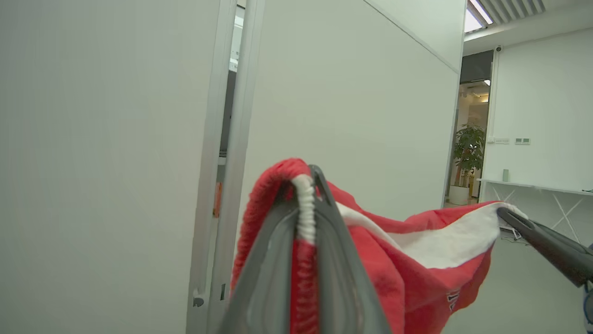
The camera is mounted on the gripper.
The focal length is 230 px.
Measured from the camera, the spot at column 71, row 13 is 30.4cm away.
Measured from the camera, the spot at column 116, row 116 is 34.5cm away.
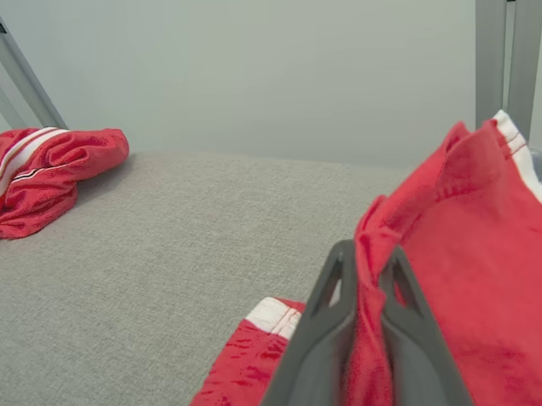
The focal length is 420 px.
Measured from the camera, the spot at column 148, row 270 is 33.7cm away.
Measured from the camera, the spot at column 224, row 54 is 74.9cm away.
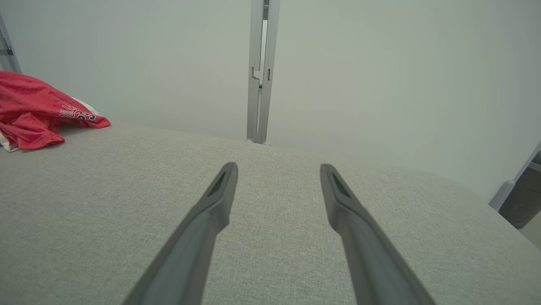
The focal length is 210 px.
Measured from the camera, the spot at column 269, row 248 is 23.6cm away.
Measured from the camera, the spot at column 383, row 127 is 71.6cm away.
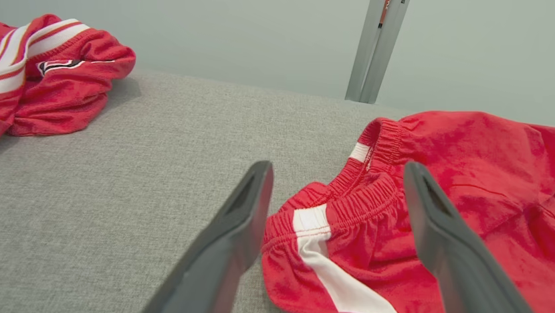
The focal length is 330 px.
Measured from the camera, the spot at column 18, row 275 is 19.3cm away.
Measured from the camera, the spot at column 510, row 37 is 64.8cm away.
